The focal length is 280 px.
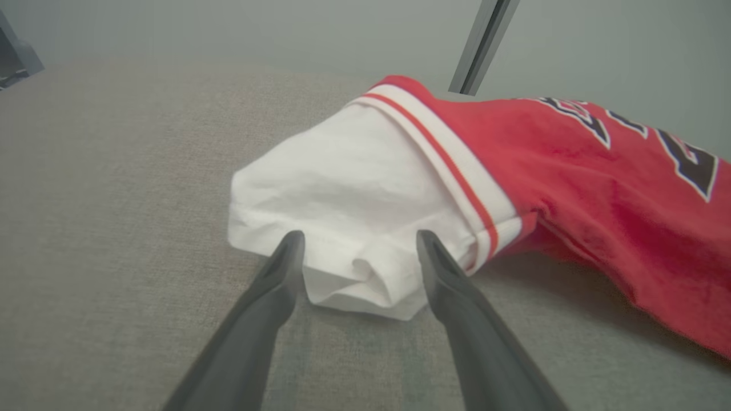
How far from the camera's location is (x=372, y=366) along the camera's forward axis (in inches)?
5.05

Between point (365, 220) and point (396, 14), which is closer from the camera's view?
point (365, 220)

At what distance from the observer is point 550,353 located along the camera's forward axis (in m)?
0.144

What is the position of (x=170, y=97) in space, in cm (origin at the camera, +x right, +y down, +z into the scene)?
(-17.3, -10.9, 24.1)

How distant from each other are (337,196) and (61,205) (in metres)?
0.169

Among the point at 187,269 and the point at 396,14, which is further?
the point at 396,14

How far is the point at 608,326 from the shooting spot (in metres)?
0.158

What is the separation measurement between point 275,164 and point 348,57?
0.565 m

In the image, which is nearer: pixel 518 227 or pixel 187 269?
pixel 518 227

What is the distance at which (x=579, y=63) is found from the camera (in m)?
0.583

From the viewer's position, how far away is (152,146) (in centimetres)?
19.3

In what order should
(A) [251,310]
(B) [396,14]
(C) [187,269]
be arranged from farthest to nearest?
(B) [396,14], (C) [187,269], (A) [251,310]

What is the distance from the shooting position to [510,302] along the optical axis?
15.7 cm

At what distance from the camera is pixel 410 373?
129 millimetres

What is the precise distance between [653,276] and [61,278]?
0.978ft

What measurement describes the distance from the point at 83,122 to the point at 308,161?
219 millimetres

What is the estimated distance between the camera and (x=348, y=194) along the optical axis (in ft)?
0.380

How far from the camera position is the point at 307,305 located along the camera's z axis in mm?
139

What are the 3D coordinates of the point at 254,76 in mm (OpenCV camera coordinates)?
(-117, -152, 292)

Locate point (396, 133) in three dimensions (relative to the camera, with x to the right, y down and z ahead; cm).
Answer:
(1.3, -3.8, 12.2)

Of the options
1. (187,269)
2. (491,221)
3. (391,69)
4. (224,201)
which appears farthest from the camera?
(391,69)

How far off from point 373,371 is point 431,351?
0.030m

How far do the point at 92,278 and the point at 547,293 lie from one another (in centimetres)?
24.5
